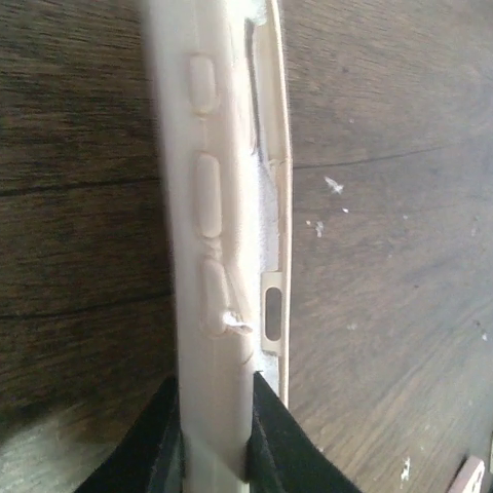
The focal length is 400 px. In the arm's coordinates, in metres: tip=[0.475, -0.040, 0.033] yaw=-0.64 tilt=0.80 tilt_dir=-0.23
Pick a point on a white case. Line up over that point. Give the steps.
White case: pixel (204, 50)
Where the gripper would land: (158, 368)
Offset right in the picture ≈ -0.011 m, after correcting for the viewing angle (in raw pixels, the point is right of the landing spot)
Offset up in the picture ≈ 0.073 m
Picture right, in the arm's axes = (cos(yaw), sin(yaw)) = (cos(-0.64), sin(-0.64)) = (0.802, -0.597)
Picture up, in the arm's axes = (-sin(yaw), cos(yaw)) = (0.597, 0.802)
Move = offset right * picture right + offset up * picture up = -0.011 * (0.802, -0.597) + 0.073 * (0.597, 0.802) = (0.035, 0.065) m
Goal = tip + move = (0.475, -0.040) + (0.035, 0.065) = (0.510, 0.025) m
Distance to move = sqrt(0.035^2 + 0.065^2) = 0.074 m
Lined up to begin with (within 0.02 m)? 0.074 >= 0.02, so no
